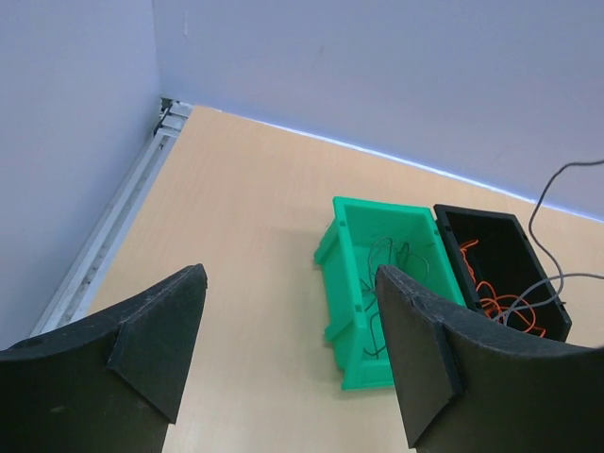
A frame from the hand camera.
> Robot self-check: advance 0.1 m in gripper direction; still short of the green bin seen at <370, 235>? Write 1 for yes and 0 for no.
1
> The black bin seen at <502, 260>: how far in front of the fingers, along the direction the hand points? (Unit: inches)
To be level with the black bin seen at <502, 260>, the gripper must still advance 6.9 in.
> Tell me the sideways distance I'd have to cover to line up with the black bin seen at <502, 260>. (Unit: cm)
Seen from the wrist camera, the black bin seen at <502, 260> is offset from the fingertips by 25.0 cm right.
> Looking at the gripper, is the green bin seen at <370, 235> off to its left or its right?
The side of the gripper that the green bin seen at <370, 235> is on is the right.
